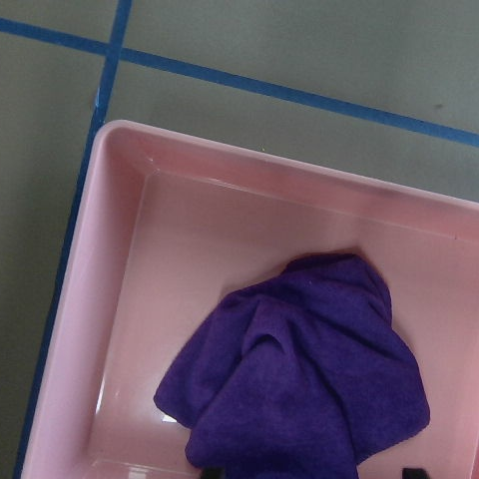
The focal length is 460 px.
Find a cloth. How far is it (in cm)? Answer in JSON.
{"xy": [295, 383], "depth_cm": 31.5}
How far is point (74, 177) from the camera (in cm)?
34.9
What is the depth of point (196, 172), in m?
0.340
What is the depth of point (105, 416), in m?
0.347
